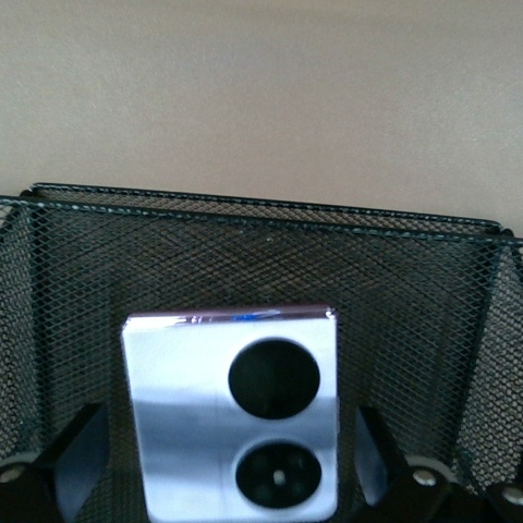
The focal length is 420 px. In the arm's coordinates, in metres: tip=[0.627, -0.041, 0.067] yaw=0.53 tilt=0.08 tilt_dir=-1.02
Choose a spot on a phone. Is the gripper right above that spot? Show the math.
Phone: at (234, 421)
Going straight down, the gripper lands at: (235, 416)
Error right in the picture ≈ 0.002 m
Error up in the picture ≈ 0.014 m
Picture right, in the arm's axes = (cos(yaw), sin(yaw)) = (cos(0.53), sin(0.53)) = (0.863, 0.506)
Picture up, in the arm's axes = (-sin(yaw), cos(yaw)) = (-0.506, 0.863)
Move = error right × picture right + error up × picture up = 0.002 × (0.863, 0.506) + 0.014 × (-0.506, 0.863) = (-0.005, 0.013) m
New position = tip + move = (0.627, -0.041) + (-0.005, 0.013) = (0.622, -0.028) m
Length of the move = √((-0.005)² + 0.013²) = 0.014 m
Lined up (within 0.02 m)? 0.014 < 0.02, so yes
